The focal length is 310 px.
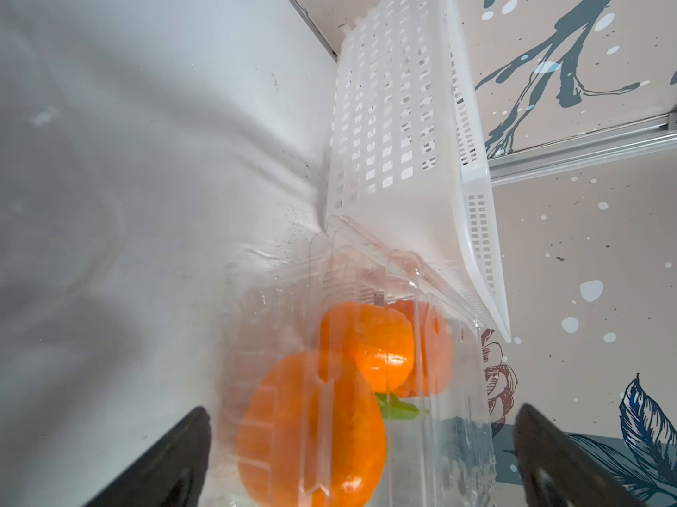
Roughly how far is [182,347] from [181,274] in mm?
28

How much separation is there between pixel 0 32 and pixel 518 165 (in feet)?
2.084

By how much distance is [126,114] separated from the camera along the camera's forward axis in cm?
12.2

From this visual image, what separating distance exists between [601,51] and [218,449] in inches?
20.19

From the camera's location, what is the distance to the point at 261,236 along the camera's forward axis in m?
0.177

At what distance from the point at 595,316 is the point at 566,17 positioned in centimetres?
40.0

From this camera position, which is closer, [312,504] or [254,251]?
[312,504]

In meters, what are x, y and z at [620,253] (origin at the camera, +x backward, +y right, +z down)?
(-0.460, 0.446, 0.001)

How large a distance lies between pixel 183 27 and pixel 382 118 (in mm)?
128

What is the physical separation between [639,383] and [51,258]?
638 mm

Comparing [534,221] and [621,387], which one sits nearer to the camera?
[621,387]

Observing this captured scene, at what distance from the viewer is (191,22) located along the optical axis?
152 mm

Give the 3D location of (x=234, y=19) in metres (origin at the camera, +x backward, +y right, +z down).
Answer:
(-0.177, -0.058, -0.125)

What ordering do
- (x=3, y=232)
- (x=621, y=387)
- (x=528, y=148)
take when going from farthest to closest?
1. (x=528, y=148)
2. (x=621, y=387)
3. (x=3, y=232)

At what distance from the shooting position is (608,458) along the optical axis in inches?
17.17

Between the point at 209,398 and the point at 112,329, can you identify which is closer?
the point at 112,329

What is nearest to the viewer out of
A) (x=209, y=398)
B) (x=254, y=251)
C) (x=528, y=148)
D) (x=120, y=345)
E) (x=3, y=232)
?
(x=3, y=232)

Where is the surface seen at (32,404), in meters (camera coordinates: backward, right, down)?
(-0.093, -0.084, 0.039)

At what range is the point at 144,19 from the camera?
13.2 centimetres

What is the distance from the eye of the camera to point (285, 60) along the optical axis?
0.708 ft

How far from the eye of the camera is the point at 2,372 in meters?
0.089

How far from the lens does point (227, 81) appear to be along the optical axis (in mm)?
168

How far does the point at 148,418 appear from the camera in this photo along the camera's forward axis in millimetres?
118
